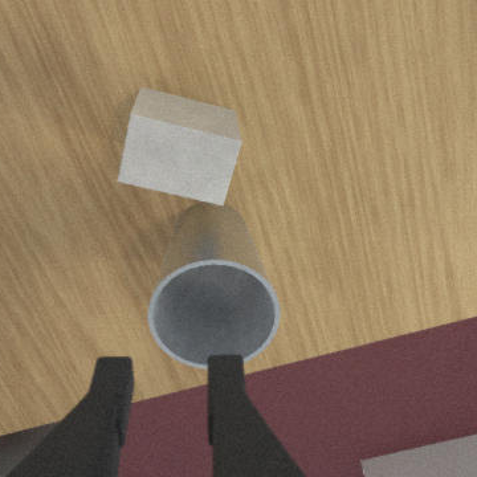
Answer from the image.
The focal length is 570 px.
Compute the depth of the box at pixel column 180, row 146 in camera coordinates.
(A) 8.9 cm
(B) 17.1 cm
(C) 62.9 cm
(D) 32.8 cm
(D)
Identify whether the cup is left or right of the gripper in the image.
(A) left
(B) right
(B)
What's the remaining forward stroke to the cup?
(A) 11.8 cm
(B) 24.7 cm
(B)
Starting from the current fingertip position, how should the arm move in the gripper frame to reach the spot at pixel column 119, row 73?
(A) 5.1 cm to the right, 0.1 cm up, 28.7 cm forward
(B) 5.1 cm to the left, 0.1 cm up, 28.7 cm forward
(B)
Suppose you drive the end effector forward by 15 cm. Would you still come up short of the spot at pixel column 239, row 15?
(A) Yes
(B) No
(A)
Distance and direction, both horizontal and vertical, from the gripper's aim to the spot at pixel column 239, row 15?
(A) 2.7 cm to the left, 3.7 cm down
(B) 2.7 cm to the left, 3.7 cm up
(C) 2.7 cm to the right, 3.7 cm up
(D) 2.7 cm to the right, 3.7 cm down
(C)
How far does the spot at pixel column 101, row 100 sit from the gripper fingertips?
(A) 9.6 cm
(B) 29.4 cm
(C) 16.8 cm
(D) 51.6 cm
(B)
